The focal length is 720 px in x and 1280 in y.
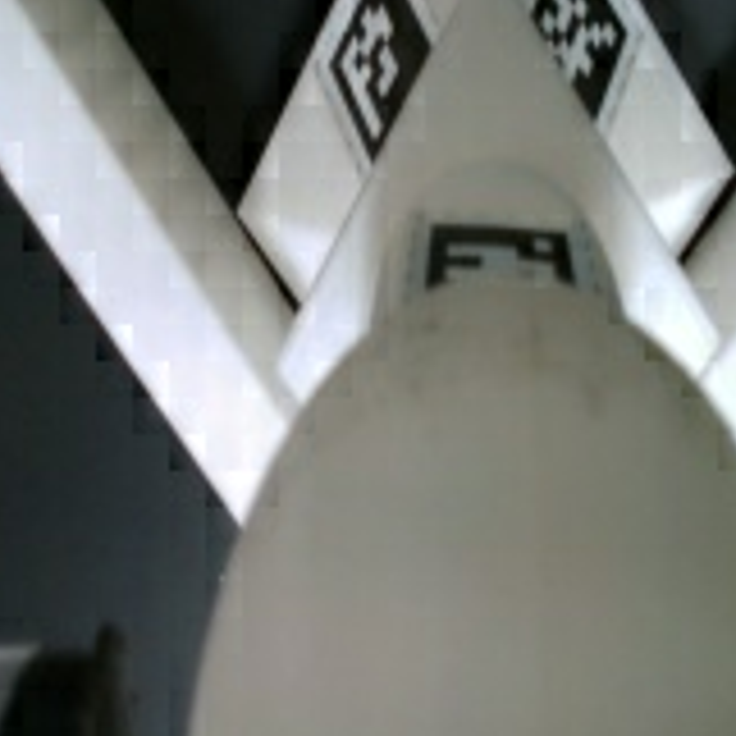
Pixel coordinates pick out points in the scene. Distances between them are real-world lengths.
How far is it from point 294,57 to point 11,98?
63 millimetres

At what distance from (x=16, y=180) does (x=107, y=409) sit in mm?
57

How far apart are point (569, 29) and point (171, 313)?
0.095 meters

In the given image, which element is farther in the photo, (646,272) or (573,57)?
(573,57)

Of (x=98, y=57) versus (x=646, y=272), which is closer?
(x=646, y=272)

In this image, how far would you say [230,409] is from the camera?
16.7 cm

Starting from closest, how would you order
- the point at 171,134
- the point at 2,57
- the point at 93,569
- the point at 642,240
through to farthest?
1. the point at 642,240
2. the point at 2,57
3. the point at 171,134
4. the point at 93,569

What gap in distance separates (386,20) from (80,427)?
11.1 cm

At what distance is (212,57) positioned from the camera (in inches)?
7.08

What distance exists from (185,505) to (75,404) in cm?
3.4

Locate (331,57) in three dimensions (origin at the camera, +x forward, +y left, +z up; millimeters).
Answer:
(166, 8, 40)

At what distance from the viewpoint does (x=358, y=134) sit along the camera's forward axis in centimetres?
16.6

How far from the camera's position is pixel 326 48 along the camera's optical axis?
166 mm

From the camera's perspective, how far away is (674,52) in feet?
0.561

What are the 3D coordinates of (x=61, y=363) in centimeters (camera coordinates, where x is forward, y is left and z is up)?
(20.4, 8.5, 0.1)

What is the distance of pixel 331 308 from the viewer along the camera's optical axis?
5.23 inches

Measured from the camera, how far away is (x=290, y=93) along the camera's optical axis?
7.10 inches

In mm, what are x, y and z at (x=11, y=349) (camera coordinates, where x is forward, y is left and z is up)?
(205, 98, 3)

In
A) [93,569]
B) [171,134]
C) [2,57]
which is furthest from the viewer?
[93,569]

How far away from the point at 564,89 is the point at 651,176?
57mm

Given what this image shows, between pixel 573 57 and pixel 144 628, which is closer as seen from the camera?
pixel 573 57

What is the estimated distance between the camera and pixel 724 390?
0.519 ft

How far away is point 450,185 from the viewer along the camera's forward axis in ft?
0.396
